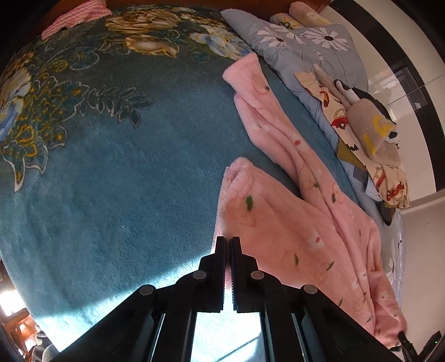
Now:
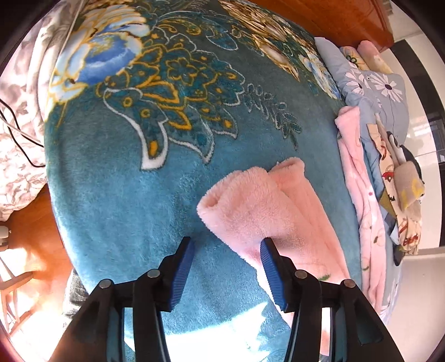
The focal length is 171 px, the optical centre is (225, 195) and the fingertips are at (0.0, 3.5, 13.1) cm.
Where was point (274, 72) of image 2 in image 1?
[134, 63]
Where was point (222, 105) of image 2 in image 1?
[59, 123]
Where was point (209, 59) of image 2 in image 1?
[63, 87]
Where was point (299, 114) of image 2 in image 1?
[157, 89]
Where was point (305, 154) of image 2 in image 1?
[153, 126]
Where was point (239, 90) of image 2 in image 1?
[78, 101]
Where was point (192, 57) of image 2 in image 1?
[51, 93]
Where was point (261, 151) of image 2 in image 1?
[85, 146]
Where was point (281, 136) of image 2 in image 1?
[115, 121]
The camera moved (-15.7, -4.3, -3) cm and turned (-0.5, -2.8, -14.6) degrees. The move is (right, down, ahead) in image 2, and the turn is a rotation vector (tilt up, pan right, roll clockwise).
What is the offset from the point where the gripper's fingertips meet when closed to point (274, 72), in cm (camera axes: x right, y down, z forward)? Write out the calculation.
Same point in image 1: (134, 63)
Lens distortion: too large to triangulate
Depth by eye ≈ 21.5 cm
Right of the camera ≈ 7.9 cm
Down from the camera ≈ -19.8 cm
Offset = (right, down, depth) - fingertips = (7.9, -19.8, 21.5) - (0.0, 3.5, 13.1) = (7.9, -23.3, 8.4) cm
Between the fingers? no
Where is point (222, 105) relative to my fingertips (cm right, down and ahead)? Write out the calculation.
Same point in image 1: (59, 123)
Lens distortion: too large to triangulate
Depth by eye ≈ 15.0 cm
Right of the camera ≈ -0.3 cm
Down from the camera ≈ -8.8 cm
Offset = (right, down, depth) - fingertips = (-0.3, -8.8, 15.0) - (0.0, 3.5, 13.1) = (-0.3, -12.3, 1.9) cm
Between the fingers? no
